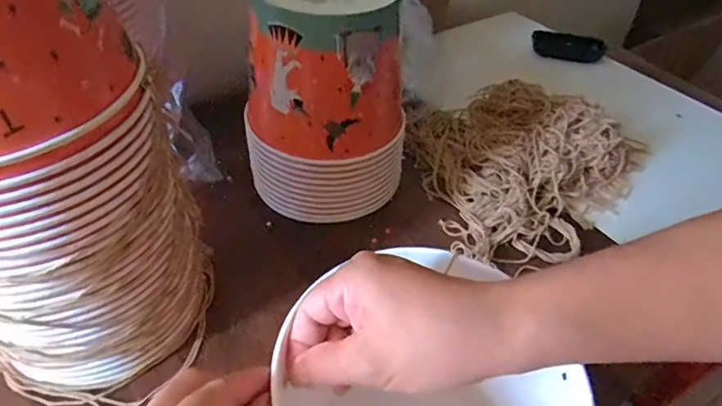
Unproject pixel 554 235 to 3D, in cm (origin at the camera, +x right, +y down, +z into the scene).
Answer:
(20.0, 3.3, 51.5)

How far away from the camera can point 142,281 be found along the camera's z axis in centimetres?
35.0

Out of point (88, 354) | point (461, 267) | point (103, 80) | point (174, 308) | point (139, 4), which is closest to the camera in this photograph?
point (103, 80)

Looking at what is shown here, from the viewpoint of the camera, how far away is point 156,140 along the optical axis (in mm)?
324

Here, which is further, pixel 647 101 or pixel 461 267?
pixel 647 101

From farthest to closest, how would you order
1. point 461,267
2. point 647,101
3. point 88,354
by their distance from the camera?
point 647,101
point 88,354
point 461,267

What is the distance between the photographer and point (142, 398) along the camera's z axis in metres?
0.378

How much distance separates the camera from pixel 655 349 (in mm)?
231

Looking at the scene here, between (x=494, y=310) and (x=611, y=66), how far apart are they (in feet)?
2.410

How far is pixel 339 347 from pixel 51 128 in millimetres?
185

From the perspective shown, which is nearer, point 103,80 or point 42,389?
point 103,80

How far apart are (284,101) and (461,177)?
0.731 ft

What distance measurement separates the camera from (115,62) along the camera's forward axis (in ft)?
0.926

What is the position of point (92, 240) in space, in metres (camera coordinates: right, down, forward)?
(-0.164, 0.023, 0.304)

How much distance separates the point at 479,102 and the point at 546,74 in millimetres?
248

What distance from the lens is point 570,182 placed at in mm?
567

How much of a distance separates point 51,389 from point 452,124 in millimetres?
493

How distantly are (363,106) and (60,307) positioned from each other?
10.79 inches

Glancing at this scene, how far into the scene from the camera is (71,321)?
33.2cm

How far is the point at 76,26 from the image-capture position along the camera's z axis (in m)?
0.252

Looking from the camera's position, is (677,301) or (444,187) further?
(444,187)

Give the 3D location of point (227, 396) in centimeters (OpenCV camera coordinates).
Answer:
(-6.0, 8.8, 22.6)

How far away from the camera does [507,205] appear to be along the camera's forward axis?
1.698 ft
